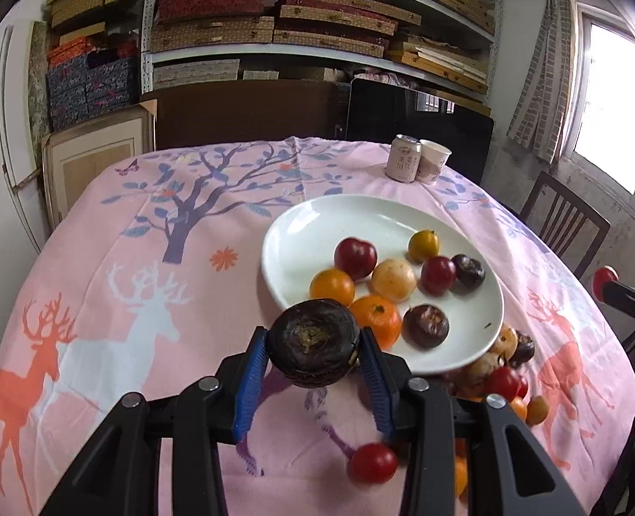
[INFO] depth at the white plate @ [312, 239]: 11.8 inches
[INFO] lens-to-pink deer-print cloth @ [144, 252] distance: 10.4 inches
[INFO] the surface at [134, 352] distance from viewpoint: 6.7 inches
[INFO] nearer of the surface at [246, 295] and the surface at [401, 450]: the surface at [401, 450]
